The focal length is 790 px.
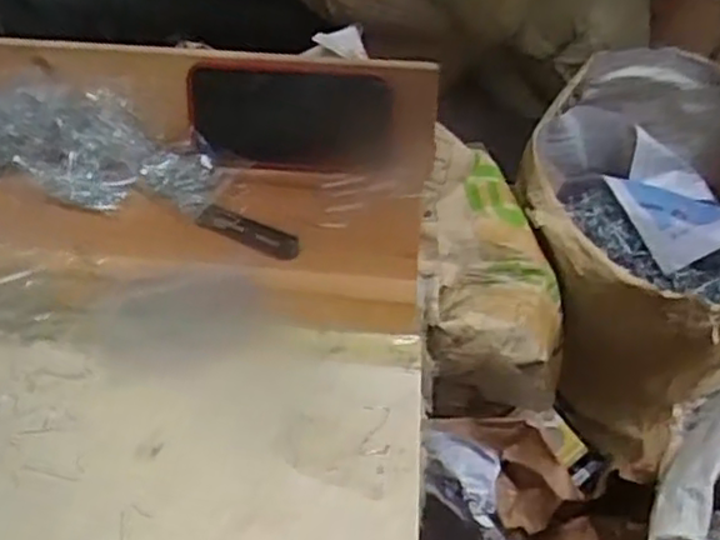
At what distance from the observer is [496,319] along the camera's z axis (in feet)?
2.496

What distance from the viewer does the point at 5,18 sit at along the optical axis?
2.219 meters

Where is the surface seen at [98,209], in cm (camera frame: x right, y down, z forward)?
(-19.1, -4.4, 58.1)

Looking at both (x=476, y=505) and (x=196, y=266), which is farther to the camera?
(x=476, y=505)

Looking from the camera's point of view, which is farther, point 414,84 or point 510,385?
point 510,385

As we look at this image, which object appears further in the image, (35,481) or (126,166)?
(126,166)

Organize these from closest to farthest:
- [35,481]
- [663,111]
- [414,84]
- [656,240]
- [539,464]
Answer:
1. [35,481]
2. [414,84]
3. [539,464]
4. [656,240]
5. [663,111]

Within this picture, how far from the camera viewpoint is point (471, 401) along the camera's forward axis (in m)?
0.814

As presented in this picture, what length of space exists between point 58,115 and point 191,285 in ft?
0.678

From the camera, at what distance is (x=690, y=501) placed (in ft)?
2.011

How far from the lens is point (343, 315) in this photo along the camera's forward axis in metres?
0.508

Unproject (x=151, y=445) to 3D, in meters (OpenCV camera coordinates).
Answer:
(-0.112, 0.095, 0.427)

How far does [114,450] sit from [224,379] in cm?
7.4

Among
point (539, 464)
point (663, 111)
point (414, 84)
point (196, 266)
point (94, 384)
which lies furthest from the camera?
point (663, 111)

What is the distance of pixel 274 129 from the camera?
671mm

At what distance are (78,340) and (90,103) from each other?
22.3cm

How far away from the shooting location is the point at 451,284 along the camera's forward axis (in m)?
0.805

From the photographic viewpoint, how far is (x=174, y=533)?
384 mm

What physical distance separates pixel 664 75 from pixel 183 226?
2.061 feet

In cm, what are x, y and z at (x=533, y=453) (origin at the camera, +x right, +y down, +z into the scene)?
(16.4, 17.4, 75.1)

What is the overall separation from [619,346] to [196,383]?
53.0 cm

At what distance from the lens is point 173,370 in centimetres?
46.8

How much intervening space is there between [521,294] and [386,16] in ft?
3.641
